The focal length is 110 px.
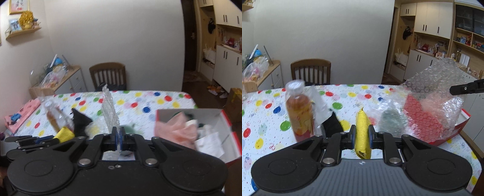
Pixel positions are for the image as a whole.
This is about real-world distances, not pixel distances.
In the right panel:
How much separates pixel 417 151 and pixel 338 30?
4.045 ft

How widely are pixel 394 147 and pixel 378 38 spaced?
136.8 cm

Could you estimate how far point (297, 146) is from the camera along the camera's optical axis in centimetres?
7.2

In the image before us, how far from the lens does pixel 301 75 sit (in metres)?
1.086

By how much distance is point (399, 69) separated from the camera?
2.820 m

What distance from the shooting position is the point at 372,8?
37.76 inches

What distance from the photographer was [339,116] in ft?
1.354

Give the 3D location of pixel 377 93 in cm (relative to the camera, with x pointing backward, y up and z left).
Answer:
(-60.3, 3.8, -8.2)

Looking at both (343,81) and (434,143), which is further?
(343,81)

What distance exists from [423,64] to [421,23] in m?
0.956

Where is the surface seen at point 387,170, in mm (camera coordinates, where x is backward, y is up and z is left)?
(-51, -37, -14)

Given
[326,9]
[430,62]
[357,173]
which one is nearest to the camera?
[357,173]

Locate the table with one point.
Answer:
(264,120)

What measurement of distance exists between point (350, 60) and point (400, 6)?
2566 millimetres

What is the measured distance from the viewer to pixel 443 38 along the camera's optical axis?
1468mm

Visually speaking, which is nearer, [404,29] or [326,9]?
[326,9]

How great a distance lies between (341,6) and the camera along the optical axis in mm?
851

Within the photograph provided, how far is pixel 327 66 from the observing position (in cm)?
106.1
